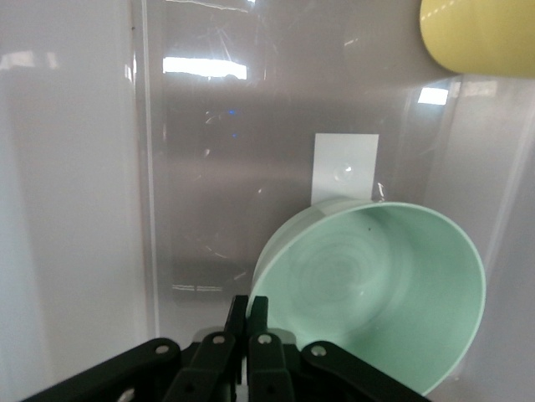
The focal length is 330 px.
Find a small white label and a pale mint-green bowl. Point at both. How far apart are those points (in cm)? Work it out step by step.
Small white label: pixel (344, 157), depth ≈ 17.7 cm
Pale mint-green bowl: pixel (381, 280), depth ≈ 19.7 cm
Difference in the image plane ≈ 7.7 cm
Depth difference = 19.7 - 17.7 = 2.0 cm
Total distance = sqrt(difference in the image plane^2 + depth difference^2) = sqrt(7.7^2 + 2.0^2) = 8.0 cm
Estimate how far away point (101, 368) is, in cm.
10.0
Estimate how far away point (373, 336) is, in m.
0.196
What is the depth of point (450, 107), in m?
0.174
